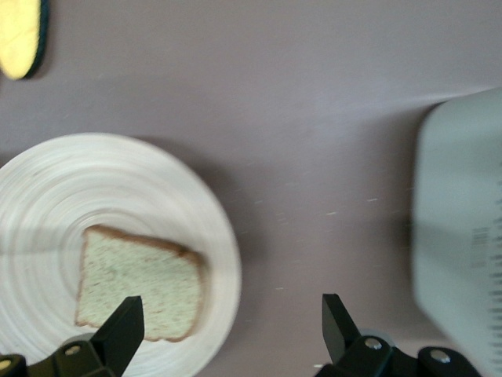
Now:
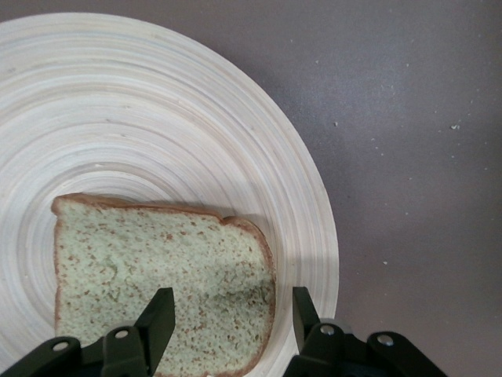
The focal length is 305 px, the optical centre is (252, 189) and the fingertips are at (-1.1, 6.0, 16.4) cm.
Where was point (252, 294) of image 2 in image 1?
[190, 297]
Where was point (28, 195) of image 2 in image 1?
[69, 221]
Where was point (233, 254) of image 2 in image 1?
[182, 274]
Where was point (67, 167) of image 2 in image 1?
[93, 209]
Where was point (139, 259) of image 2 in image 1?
[129, 269]
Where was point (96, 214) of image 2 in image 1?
[107, 241]
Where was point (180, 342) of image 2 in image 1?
[147, 319]
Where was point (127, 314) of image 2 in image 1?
[118, 299]
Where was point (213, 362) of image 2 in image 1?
[165, 331]
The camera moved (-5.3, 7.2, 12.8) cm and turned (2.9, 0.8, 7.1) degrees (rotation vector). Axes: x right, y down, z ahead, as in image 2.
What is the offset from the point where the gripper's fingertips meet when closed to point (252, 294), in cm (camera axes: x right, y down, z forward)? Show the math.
Same point in image 1: (190, 297)
Lens distortion: small
Corrected for the turn = (190, 297) rotated by (-2.9, -0.8, -7.1) degrees = (199, 322)
Shift in x = 199 - 252 = -53 px
Pixels from centre = 199 - 252 = -53 px
Depth = (focal length * move right - pixels from centre * move ahead) / shift = (305 * (-5.3) - (-53) * 12.8) / (-53) = (-1616.5 - (-678.4)) / (-53) = -938.1 / (-53) = 17.7 cm
Right of the camera = (x - centre x) * depth / focal length = (252 - 252) * 17.7 / 305 = 0.0 cm
Down from the camera = (y - centre y) * depth / focal length = (294 - 189) * 17.7 / 305 = 6.1 cm
From the fingertips = (right, down, depth) - fingertips = (0.0, 6.1, 17.7) - (-1.1, 6.0, 16.4) = (1.1, 0.1, 1.3) cm
Between the fingers? maybe
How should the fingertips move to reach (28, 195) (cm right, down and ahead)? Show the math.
Same point in image 1: (69, 221)
Lens distortion: small
Corrected for the turn = (69, 221) rotated by (-2.9, -0.8, -7.1) degrees = (68, 260)
Shift in y = 260 - 195 = 65 px
Pixels from centre = 260 - 189 = 71 px
Depth = (focal length * move down - pixels from centre * move ahead) / shift = (305 * 7.2 - 71 * 12.8) / 65 = (2196 - 908.8) / 65 = 1287.2 / 65 = 19.8 cm
Right of the camera: about -14.8 cm
Down from the camera: about 0.4 cm
From the fingertips = (right, down, depth) - fingertips = (-14.8, 0.4, 19.8) - (-1.1, 6.0, 16.4) = (-13.7, -5.6, 3.4) cm
Between the fingers? no
